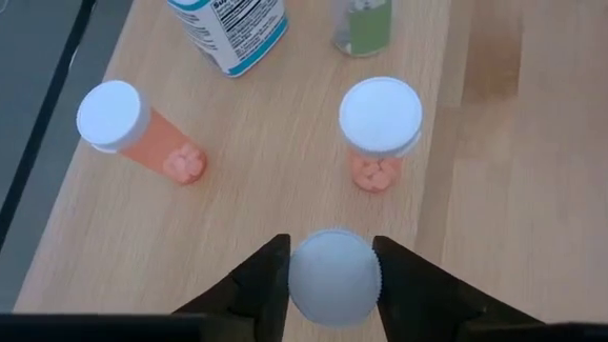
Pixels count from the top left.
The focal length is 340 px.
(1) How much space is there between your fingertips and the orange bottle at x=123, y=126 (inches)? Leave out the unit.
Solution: 3.6
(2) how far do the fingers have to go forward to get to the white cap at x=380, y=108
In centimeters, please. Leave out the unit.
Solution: 2.6
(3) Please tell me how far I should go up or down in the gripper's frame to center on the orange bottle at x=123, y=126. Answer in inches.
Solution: up: 1.4
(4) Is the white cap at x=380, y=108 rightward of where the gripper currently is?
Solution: Yes.
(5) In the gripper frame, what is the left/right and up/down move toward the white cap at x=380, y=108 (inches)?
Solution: right: 0.7 / up: 1.7
